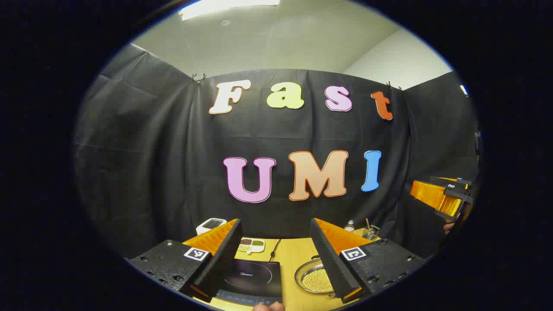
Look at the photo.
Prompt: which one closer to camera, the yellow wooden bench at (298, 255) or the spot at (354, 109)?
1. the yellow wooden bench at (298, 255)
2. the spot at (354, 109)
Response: 1. the yellow wooden bench at (298, 255)

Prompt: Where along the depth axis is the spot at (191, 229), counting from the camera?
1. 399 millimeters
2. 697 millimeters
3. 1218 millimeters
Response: 2. 697 millimeters

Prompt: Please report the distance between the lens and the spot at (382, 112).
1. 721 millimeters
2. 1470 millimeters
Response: 1. 721 millimeters

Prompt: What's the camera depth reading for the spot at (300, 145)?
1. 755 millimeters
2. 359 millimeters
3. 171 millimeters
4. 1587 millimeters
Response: 1. 755 millimeters

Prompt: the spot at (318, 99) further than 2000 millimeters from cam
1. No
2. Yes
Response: 1. No

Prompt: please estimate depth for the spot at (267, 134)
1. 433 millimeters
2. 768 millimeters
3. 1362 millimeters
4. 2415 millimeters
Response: 2. 768 millimeters

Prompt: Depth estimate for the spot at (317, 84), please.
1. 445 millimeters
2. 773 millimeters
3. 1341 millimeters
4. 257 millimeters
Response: 2. 773 millimeters

